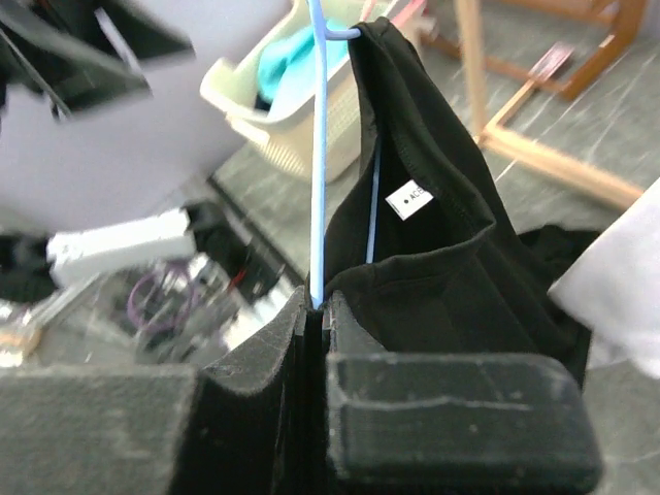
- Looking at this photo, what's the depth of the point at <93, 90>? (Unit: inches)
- 13.2 in.
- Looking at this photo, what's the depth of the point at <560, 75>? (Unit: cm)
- I'd say 69.7 cm.
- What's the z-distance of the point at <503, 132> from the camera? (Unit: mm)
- Somewhere near 637 mm.
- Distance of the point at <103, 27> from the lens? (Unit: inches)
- The point at <103, 27> sits about 13.7 in away.
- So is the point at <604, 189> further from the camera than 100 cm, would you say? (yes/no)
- no
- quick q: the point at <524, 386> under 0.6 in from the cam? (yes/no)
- no
